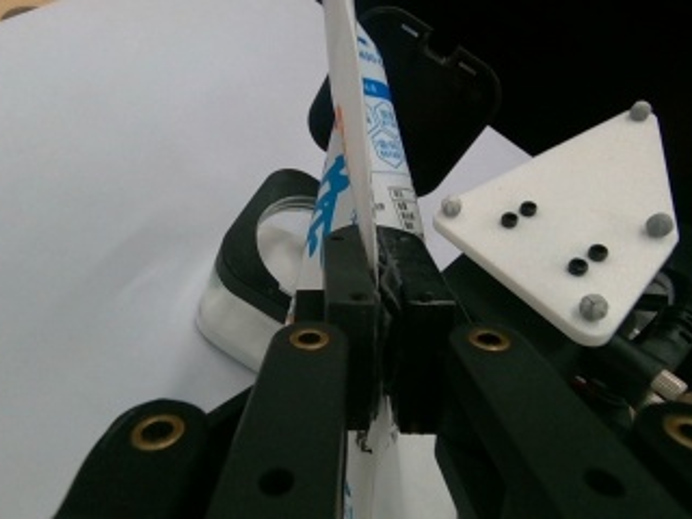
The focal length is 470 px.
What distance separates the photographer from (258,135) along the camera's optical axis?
0.353 metres

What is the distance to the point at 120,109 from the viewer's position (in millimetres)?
313

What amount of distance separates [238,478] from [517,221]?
104 mm

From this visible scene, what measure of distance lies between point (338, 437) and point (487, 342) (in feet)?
0.106

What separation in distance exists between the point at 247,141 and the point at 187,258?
4.42 inches

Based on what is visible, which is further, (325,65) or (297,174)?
(325,65)

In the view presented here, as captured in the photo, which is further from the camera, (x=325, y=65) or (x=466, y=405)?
(x=325, y=65)

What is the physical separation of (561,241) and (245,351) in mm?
168

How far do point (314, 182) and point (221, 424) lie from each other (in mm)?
184

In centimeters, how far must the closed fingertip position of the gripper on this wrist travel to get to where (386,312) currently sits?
2.3

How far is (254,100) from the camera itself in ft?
1.216

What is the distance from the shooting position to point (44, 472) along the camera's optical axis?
19.7 cm

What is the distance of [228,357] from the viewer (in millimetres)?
257

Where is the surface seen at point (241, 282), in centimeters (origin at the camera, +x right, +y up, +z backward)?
(-4.4, -0.9, -19.3)

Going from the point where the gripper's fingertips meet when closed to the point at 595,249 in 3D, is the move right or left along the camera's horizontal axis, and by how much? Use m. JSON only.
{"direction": "right", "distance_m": 0.058}

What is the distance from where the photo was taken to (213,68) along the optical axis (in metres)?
0.371

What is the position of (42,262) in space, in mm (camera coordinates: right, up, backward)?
(-162, -2, -241)

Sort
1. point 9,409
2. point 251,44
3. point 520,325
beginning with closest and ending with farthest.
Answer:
1. point 520,325
2. point 9,409
3. point 251,44

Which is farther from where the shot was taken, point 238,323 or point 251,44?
point 251,44

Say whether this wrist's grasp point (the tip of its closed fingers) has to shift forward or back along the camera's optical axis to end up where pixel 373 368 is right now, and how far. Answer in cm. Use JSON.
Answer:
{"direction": "back", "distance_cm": 2.7}

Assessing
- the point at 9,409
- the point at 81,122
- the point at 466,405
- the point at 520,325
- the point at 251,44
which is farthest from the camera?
the point at 251,44

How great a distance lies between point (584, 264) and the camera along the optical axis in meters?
0.116

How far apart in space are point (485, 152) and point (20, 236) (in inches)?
15.47

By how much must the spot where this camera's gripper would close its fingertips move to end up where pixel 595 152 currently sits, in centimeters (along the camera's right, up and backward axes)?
(7.1, 3.5, -3.4)

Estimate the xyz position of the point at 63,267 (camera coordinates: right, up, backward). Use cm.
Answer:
(-15.2, -0.4, -24.4)

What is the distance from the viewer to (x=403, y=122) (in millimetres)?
223

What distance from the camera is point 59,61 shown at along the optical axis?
0.312 meters
